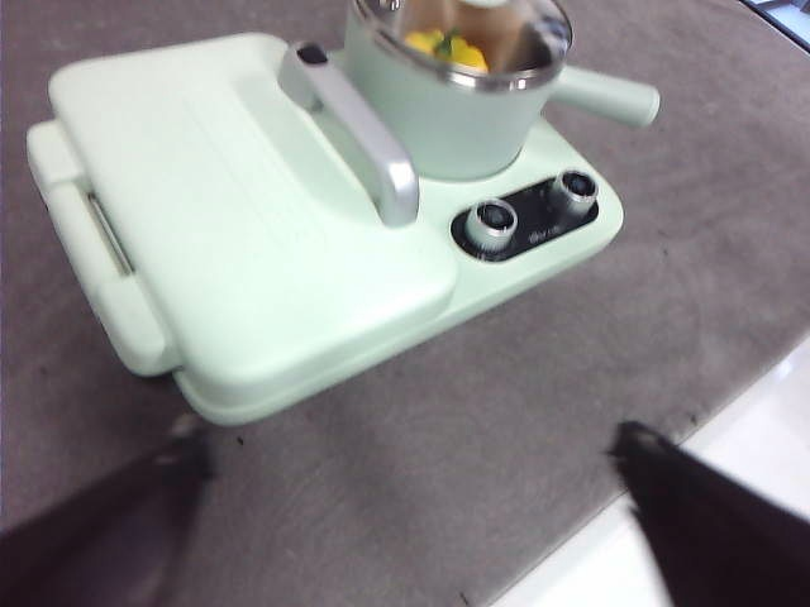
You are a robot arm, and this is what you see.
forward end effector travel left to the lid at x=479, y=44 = 361 millimeters
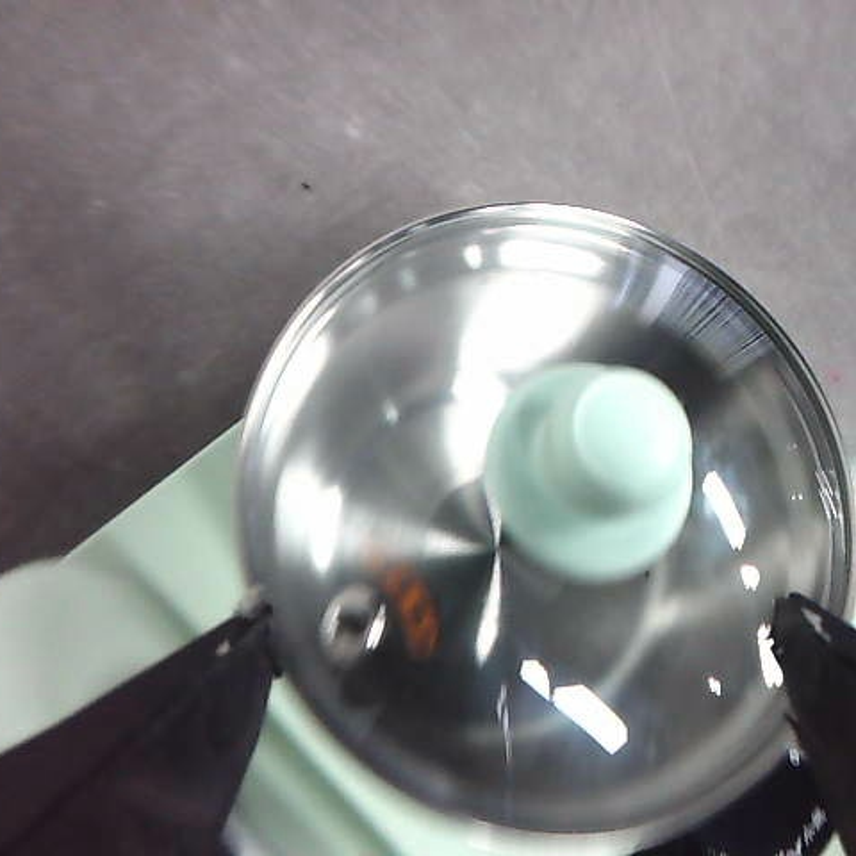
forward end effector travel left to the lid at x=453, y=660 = 57 millimeters
